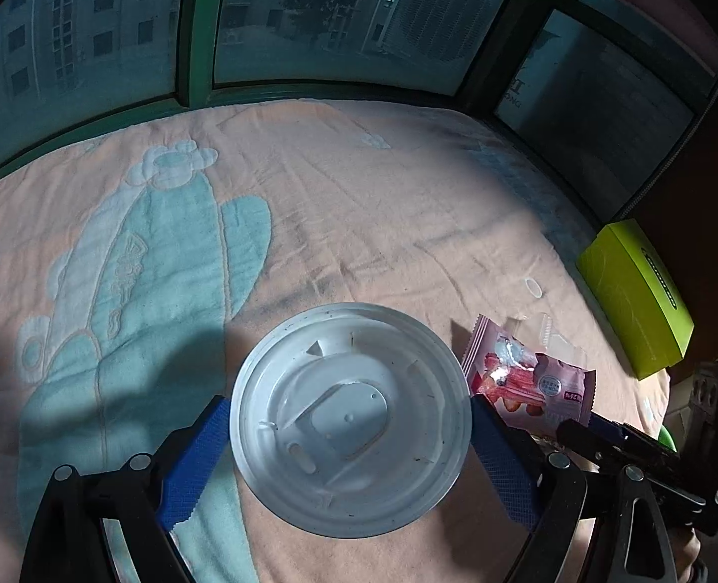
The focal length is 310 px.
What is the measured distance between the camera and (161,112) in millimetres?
311

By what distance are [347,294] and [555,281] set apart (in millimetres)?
271

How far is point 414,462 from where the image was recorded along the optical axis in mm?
100

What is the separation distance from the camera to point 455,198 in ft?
1.145

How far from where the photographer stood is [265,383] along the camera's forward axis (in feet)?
0.359

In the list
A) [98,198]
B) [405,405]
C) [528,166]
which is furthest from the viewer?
[528,166]

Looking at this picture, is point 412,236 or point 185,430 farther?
point 412,236

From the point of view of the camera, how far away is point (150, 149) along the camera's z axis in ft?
0.871

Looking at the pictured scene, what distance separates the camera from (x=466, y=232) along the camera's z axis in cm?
31.5

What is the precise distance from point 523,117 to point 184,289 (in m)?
1.001

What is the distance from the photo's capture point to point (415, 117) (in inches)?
18.85

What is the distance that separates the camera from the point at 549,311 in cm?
29.0

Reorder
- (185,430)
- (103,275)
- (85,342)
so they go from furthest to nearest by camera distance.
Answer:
(103,275)
(85,342)
(185,430)

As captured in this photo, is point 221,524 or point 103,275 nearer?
point 221,524

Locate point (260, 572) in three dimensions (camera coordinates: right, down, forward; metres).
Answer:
(-0.052, 0.151, 0.108)

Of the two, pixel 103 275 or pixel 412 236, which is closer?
pixel 103 275

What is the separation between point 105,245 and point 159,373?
131 millimetres

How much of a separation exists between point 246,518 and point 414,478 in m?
0.102

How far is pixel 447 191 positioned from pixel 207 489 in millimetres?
374

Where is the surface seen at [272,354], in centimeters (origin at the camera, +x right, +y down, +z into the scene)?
(-3.3, 2.4, 11.2)

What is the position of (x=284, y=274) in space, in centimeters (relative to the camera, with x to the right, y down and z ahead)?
(-5.4, -1.3, 22.2)

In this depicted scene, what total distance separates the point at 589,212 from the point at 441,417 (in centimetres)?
66.8

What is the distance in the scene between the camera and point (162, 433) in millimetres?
136
